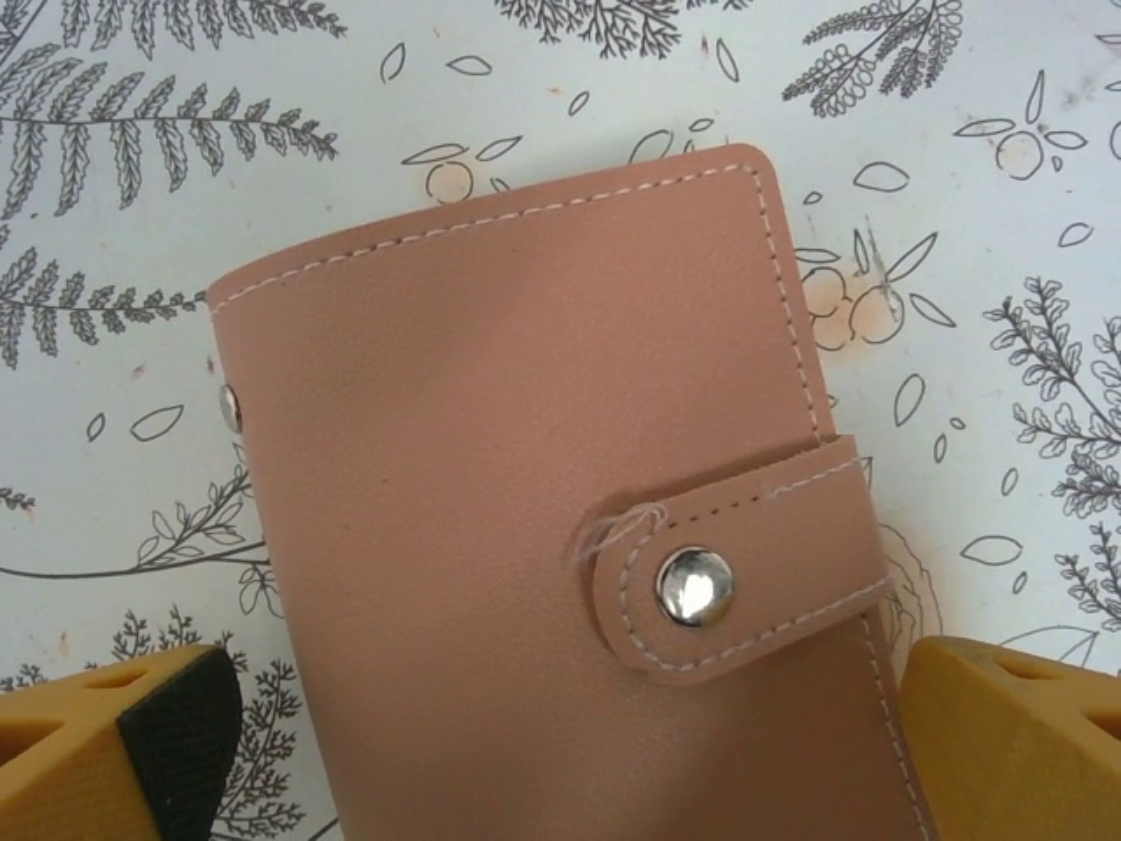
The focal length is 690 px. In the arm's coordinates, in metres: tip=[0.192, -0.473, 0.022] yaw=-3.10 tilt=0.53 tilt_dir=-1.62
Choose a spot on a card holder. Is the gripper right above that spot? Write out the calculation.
Card holder: pixel (543, 473)
Spot straight below the gripper: (567, 677)
Error right in the image ≈ -0.003 m
Error up in the image ≈ 0.028 m
Image right, in the arm's axes = (cos(yaw), sin(yaw)) = (cos(-3.10), sin(-3.10)) = (-0.999, -0.042)
Image up, in the arm's axes = (-sin(yaw), cos(yaw)) = (0.042, -0.999)
Move = error right * image right + error up * image up = -0.003 * (-0.999, -0.042) + 0.028 * (0.042, -0.999) = (0.004, -0.028) m
Goal = tip + move = (0.192, -0.473) + (0.004, -0.028) = (0.196, -0.501) m
Distance to move = sqrt(0.004^2 + (-0.028)^2) = 0.028 m
Lined up (within 0.02 m)? 0.028 >= 0.02, so no
